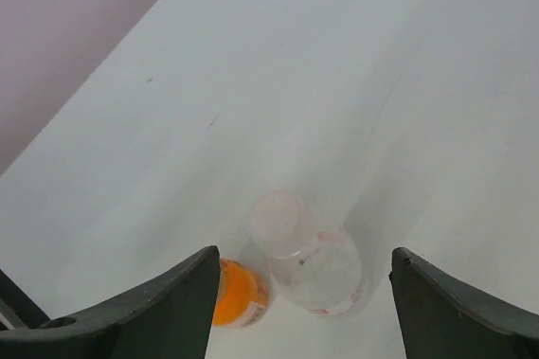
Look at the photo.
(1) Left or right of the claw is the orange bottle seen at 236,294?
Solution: Left
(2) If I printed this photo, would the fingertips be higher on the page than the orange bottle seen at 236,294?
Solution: Yes
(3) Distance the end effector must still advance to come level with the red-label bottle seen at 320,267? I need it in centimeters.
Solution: 4.0 centimeters
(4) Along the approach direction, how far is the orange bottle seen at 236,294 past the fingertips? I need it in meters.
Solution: 0.068 meters
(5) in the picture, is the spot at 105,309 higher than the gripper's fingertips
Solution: No
